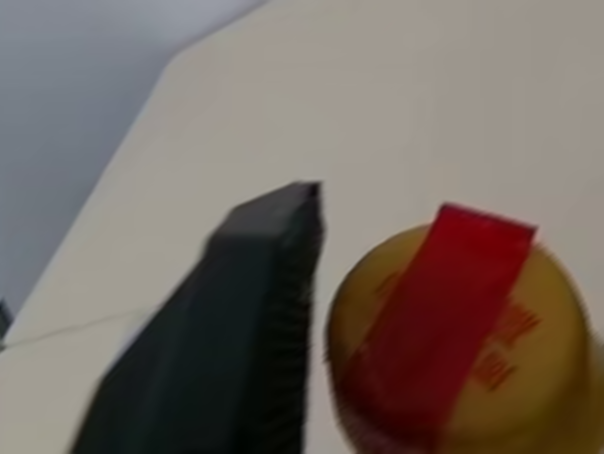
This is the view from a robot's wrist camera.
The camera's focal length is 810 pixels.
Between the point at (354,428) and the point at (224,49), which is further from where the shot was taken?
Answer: the point at (224,49)
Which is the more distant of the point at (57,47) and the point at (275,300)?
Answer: the point at (57,47)
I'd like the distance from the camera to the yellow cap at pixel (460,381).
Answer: 7.7cm
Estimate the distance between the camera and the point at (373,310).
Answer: 8.1cm
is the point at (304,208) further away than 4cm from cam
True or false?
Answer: true
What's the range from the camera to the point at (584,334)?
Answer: 7.7cm
